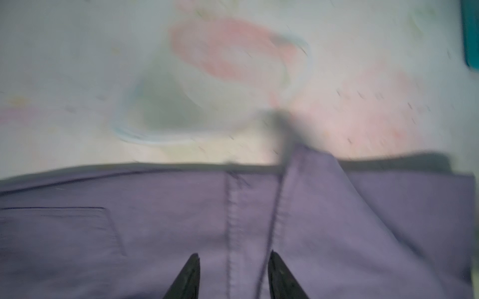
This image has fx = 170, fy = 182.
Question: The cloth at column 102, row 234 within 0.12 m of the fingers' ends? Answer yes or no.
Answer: No

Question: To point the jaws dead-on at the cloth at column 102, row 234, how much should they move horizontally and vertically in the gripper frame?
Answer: Left: 0.171 m; down: 0.091 m

